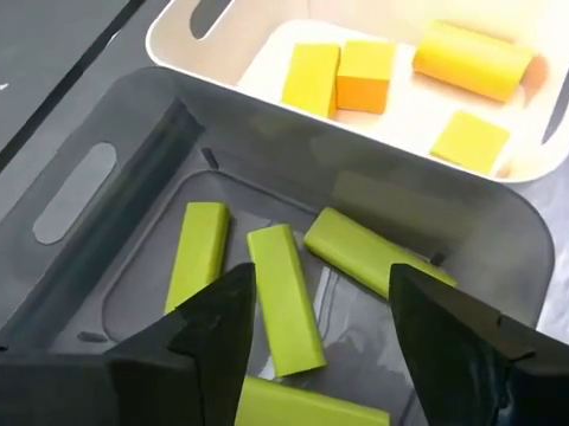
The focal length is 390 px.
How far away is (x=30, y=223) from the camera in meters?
0.175

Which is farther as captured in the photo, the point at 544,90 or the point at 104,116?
the point at 544,90

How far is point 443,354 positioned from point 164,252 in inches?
7.54

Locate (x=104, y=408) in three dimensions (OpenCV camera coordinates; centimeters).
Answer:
(-1.7, 1.9, 3.6)

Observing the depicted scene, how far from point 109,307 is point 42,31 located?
6.428 feet

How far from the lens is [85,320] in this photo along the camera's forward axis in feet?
0.730

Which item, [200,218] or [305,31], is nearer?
[200,218]

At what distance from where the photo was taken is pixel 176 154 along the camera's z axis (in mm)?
245

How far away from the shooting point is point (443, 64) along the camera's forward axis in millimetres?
235

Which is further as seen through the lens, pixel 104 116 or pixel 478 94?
pixel 478 94

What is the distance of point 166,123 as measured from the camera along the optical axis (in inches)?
8.87

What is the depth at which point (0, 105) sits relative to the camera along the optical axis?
1.538 meters

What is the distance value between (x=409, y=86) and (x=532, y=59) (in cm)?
7.0

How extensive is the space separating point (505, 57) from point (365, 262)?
0.474 feet

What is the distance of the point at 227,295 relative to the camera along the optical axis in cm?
8.3

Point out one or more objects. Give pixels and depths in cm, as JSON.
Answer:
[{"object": "grey bin", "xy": [71, 237], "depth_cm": 19.8}]

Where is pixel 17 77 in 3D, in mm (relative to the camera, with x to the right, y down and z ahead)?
(-1131, -574, 1589)

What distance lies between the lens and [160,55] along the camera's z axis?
203mm
